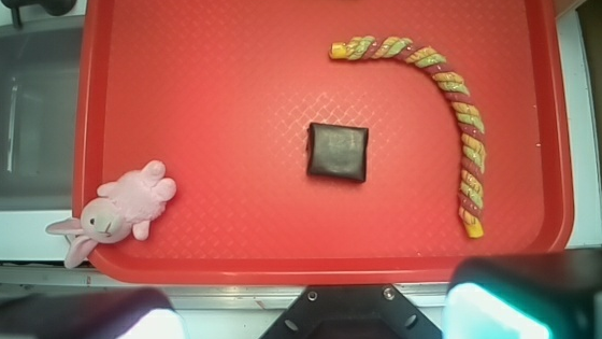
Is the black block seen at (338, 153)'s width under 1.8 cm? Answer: no
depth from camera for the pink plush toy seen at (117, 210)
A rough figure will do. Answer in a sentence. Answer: I'd say 26 cm.
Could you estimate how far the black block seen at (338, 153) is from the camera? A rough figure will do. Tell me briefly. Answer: Approximately 27 cm.
